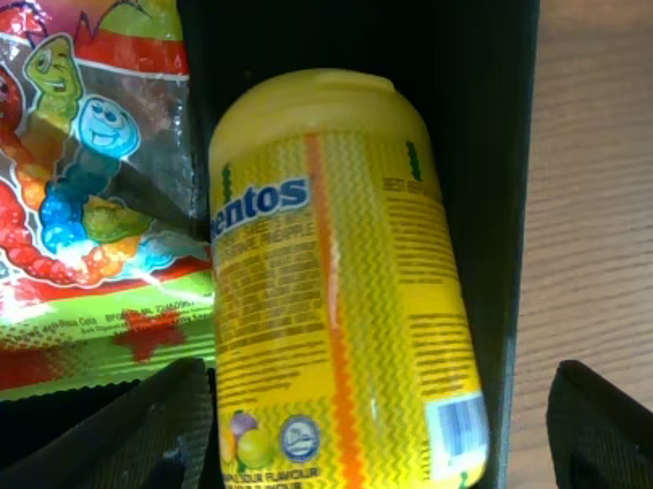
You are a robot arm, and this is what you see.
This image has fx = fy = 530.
Which way should the end effector shift to line up with the Haribo bag at (x=36, y=284), left or right? Answer in a sentence. Answer: The side of the gripper that the Haribo bag at (x=36, y=284) is on is the left.
Along the gripper's pointing direction, how far is the fingertip plane from the Haribo bag at (x=36, y=284)? Answer in a sentence. Answer: Projected onto the approach axis, the distance from the fingertips to the Haribo bag at (x=36, y=284) comes to 0.037 m.
